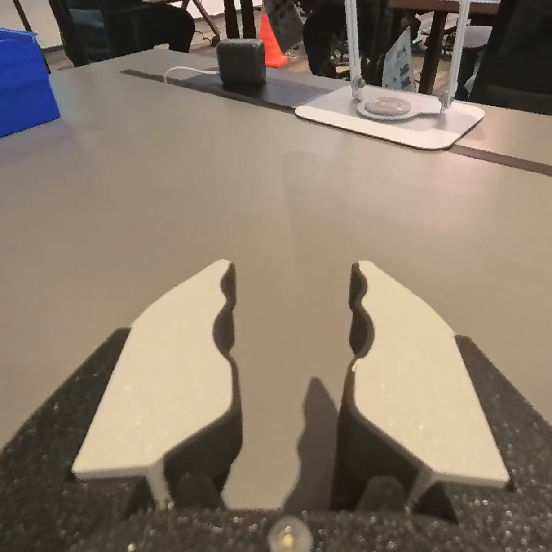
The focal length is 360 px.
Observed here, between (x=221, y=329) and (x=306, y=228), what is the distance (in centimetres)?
23.3

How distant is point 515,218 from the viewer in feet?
1.02

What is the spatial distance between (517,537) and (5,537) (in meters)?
0.07

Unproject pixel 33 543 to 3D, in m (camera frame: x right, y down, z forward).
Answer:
(-0.034, 0.039, 0.052)

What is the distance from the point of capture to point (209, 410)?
7.1 centimetres

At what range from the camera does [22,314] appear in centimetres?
26.3

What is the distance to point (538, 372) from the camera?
0.20 meters

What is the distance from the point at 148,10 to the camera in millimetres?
2251

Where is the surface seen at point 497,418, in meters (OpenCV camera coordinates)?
(0.044, 0.028, 0.068)

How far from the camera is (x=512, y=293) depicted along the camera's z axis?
9.69 inches

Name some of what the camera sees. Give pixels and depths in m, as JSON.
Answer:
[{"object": "tablet stand", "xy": [389, 116], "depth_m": 0.487}]

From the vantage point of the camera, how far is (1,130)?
51.7cm

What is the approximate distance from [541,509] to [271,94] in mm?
642

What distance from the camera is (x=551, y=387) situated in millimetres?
191

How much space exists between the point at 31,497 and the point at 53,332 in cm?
22.1
